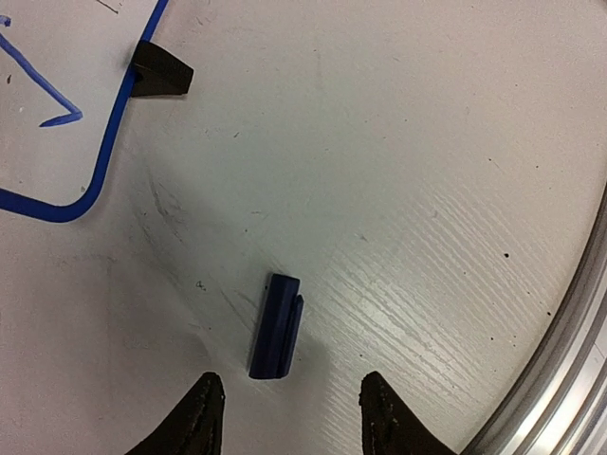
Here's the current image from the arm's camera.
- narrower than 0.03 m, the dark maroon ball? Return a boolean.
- not in view
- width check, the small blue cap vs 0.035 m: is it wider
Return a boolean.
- false
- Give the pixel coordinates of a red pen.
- not visible
